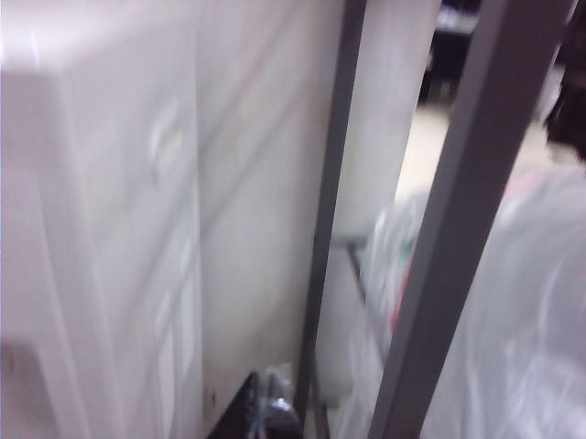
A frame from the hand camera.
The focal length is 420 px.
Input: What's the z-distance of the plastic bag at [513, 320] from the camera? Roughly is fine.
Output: Around 202 millimetres.
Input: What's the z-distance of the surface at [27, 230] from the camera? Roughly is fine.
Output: Around 191 millimetres.
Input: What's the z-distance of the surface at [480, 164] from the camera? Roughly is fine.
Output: Around 146 millimetres.
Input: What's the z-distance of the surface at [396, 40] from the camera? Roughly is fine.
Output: Around 445 millimetres.
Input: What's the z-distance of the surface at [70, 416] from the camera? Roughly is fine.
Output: Around 254 millimetres.
